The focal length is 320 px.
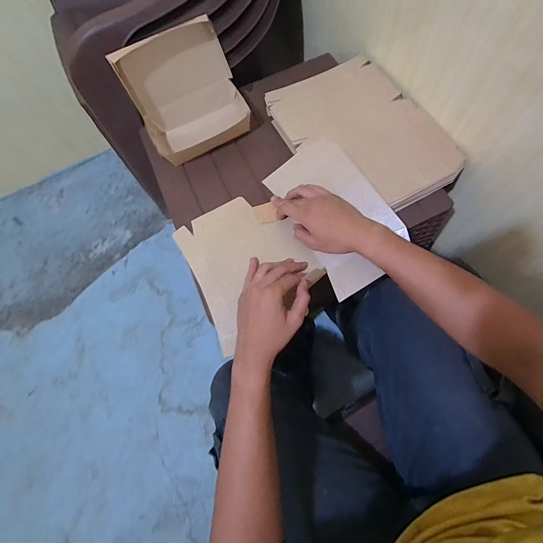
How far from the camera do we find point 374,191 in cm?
48.7

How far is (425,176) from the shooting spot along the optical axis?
50.2 centimetres

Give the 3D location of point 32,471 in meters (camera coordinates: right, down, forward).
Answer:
(-0.685, 0.564, 1.048)

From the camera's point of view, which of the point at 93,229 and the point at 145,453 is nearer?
the point at 145,453

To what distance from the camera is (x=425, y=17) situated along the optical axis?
1.424ft

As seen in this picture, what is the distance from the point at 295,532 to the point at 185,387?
0.660 m

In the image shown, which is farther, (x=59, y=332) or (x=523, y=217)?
(x=59, y=332)

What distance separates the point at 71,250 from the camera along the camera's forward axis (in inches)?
49.82

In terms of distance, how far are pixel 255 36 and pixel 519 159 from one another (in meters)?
0.613

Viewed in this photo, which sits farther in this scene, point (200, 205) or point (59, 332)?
point (59, 332)

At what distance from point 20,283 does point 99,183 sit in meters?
0.469

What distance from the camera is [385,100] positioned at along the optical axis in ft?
1.807

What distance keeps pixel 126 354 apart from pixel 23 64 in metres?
1.042

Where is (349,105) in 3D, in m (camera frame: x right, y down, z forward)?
(0.151, -0.321, 0.559)

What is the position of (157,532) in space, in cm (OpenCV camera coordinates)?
(-29.6, 68.0, 95.8)

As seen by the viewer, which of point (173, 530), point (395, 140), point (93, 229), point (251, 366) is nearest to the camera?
point (251, 366)

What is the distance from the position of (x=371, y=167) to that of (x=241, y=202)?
239 millimetres

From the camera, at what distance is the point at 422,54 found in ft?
1.561

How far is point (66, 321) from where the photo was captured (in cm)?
117.6

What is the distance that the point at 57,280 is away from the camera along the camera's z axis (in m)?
1.225

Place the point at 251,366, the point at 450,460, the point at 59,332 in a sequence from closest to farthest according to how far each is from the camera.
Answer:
the point at 251,366, the point at 450,460, the point at 59,332

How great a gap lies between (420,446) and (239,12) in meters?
0.877

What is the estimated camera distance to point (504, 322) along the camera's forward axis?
34.5 centimetres
